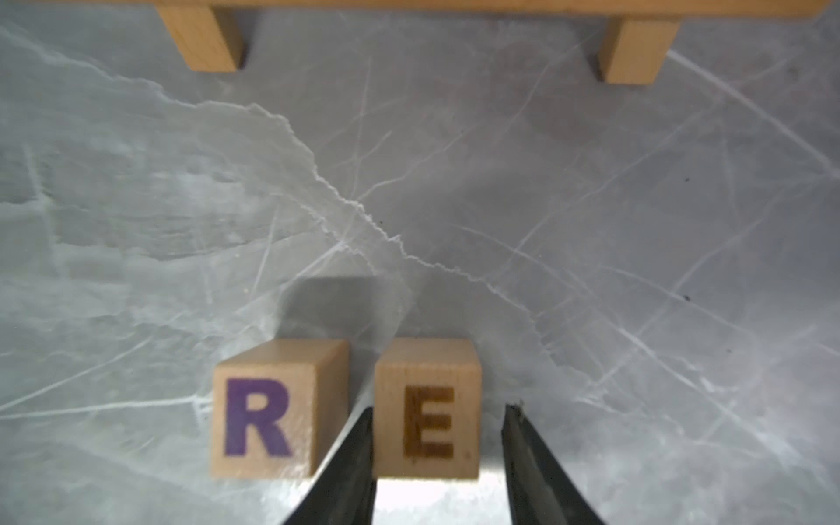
<question>you're the gripper. is the block at (x=281, y=407) less than 0.96 in from your fingertips?
A: No
B: Yes</question>
<answer>A</answer>
